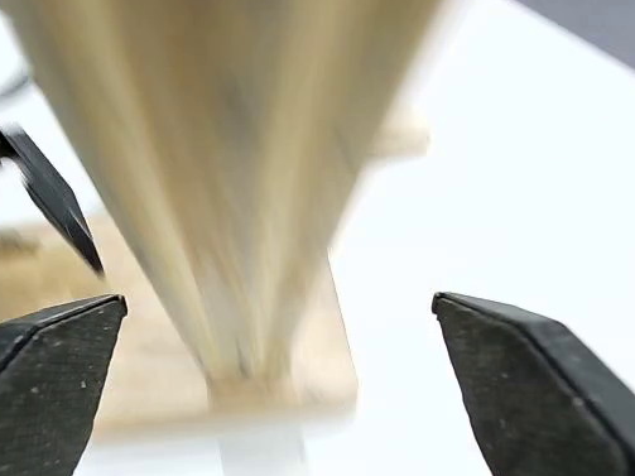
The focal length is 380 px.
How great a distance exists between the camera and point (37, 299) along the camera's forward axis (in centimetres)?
20.8

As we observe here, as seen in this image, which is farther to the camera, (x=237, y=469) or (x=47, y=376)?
(x=237, y=469)

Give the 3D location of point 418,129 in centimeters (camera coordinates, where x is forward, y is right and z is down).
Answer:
(31.4, 7.6, -8.2)

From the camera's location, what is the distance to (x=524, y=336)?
67 millimetres

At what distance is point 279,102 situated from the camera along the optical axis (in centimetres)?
6.8

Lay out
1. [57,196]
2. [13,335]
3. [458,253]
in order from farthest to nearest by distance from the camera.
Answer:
[458,253] > [57,196] > [13,335]

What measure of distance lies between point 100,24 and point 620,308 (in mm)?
263

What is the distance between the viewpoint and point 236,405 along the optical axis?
0.18 meters

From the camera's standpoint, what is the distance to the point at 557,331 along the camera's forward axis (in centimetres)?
6.8

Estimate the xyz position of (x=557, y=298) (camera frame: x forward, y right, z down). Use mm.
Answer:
(222, 131, 34)

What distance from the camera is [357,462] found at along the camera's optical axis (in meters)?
0.17

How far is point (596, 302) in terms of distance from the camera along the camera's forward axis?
0.22 meters

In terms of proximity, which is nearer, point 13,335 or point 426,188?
point 13,335

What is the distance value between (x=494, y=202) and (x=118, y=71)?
0.825 ft

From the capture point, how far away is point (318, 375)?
18.4 centimetres

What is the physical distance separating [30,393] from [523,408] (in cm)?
8.3

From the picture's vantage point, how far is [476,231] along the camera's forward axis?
0.817 feet

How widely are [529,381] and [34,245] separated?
0.928 ft

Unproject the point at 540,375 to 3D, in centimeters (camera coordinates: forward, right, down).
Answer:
(6.2, 3.5, 2.2)

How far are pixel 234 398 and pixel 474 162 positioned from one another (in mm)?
228

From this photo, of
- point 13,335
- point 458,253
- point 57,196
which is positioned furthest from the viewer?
point 458,253

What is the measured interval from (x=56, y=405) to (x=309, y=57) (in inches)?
2.93

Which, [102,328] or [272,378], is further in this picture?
[272,378]
